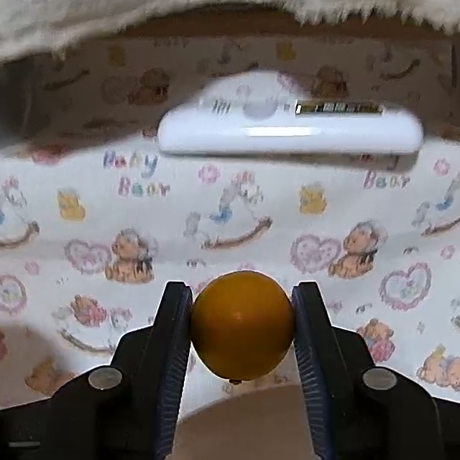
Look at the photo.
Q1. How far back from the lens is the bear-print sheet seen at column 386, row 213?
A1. Roughly 24.5 cm

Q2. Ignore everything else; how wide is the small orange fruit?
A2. Roughly 3.0 cm

